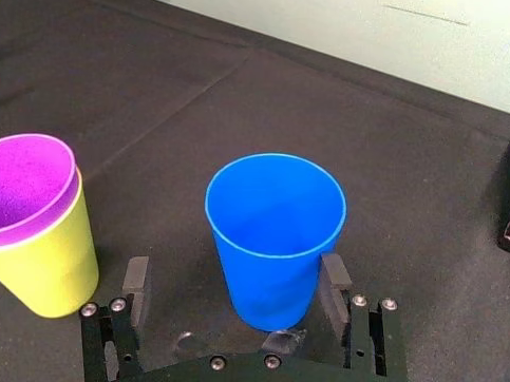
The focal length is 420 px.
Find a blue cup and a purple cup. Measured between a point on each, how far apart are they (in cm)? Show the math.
Blue cup: at (275, 207), depth ≈ 23.3 cm
Purple cup: at (10, 187), depth ≈ 22.5 cm
Difference in the image plane ≈ 14.5 cm
Depth difference = 23.3 - 22.5 = 0.8 cm
Total distance = sqrt(difference in the image plane^2 + depth difference^2) = sqrt(14.5^2 + 0.8^2) = 14.5 cm
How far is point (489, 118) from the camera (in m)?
0.348
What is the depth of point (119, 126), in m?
0.369
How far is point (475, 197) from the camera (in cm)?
28.7
